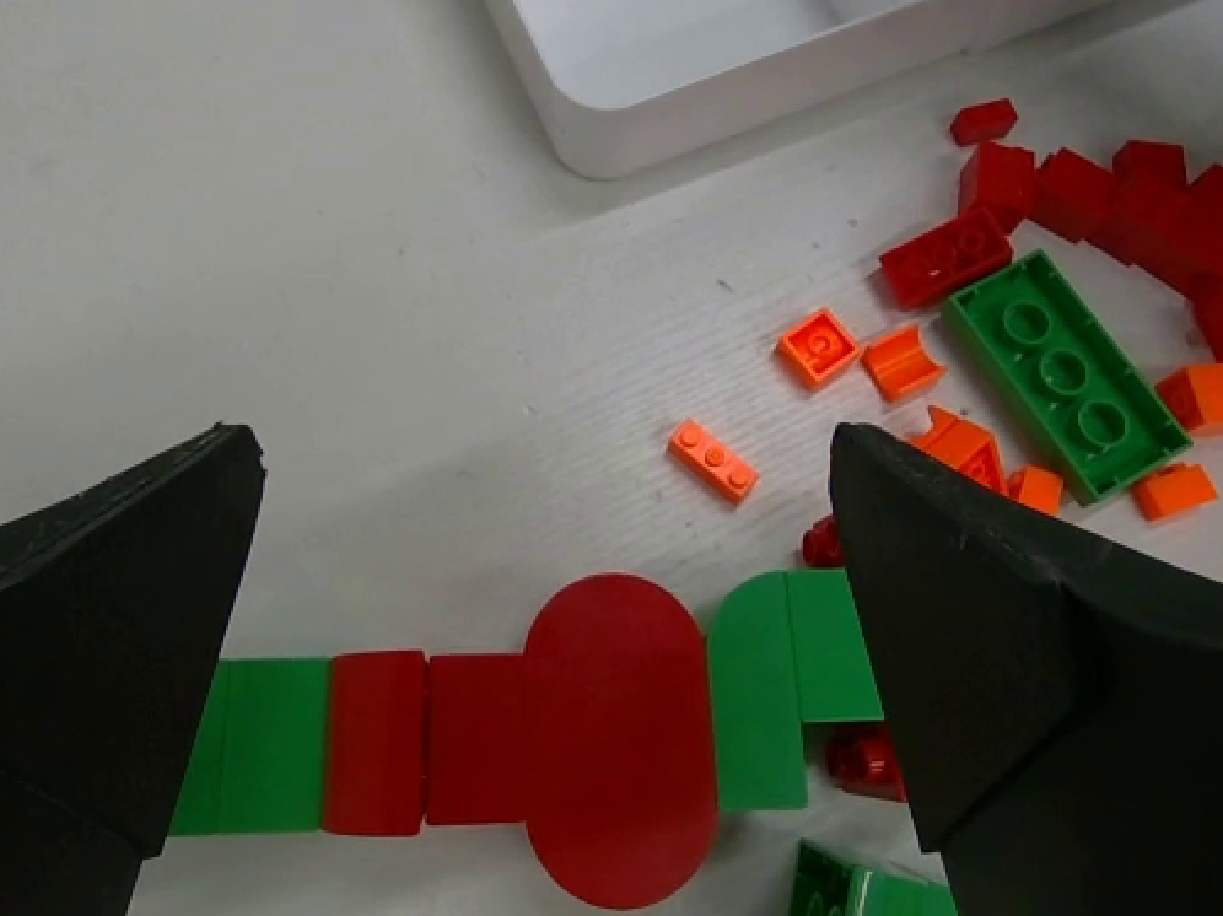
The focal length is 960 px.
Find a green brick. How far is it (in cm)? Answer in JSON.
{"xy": [1022, 320], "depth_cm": 26.2}
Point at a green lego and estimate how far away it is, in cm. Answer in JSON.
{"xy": [760, 762], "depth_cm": 19.4}
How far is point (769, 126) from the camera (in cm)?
29.3
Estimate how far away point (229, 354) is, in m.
0.267
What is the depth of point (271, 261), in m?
0.277
